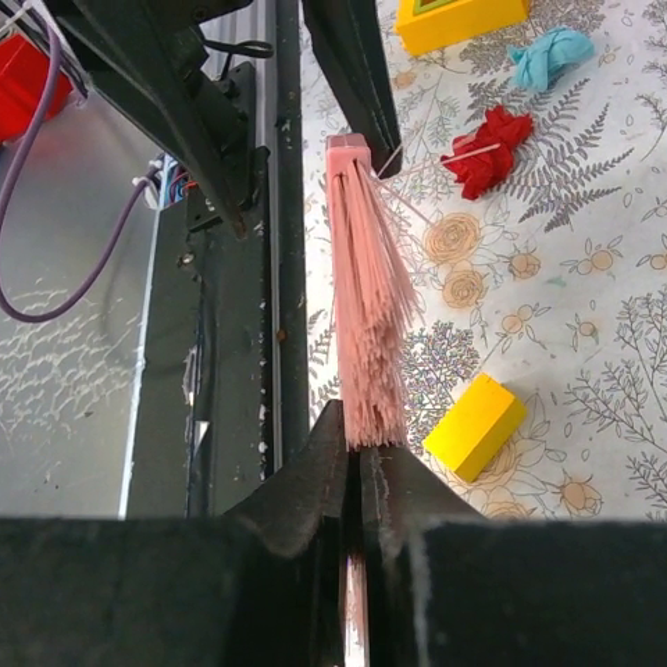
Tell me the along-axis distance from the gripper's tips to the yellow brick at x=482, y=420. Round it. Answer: 8 centimetres
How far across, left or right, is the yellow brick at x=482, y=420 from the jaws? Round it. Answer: right by 6 centimetres
